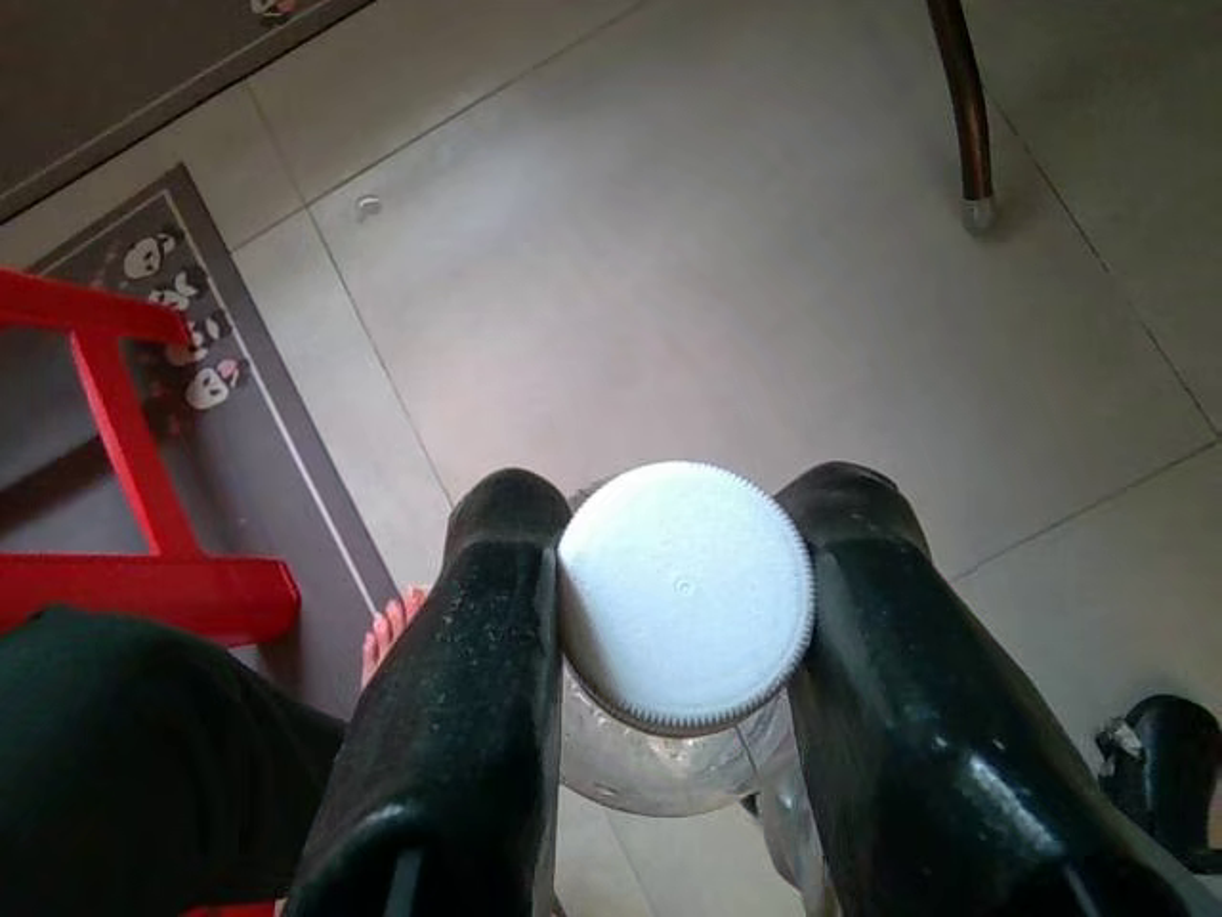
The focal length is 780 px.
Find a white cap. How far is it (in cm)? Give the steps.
Location: (684, 564)
Endpoints: (687, 463), (687, 734)
Size in the image = 734 - 463 = 271 px
Physical size: about 2.8 cm
Distance from the camera = focal length * physical size / size in the image = 780 * 2.8 / 271 = 8.1 cm
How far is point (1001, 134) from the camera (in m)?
0.655
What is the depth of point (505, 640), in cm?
6.3
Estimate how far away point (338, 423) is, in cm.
72.6
